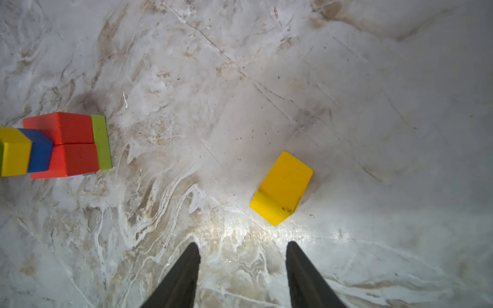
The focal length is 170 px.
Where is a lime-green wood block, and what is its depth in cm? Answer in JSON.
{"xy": [100, 132], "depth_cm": 20.0}
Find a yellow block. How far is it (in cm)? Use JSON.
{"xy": [283, 186], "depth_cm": 12.9}
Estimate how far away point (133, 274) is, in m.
0.211
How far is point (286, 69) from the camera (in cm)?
14.3
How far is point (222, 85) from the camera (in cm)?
16.1
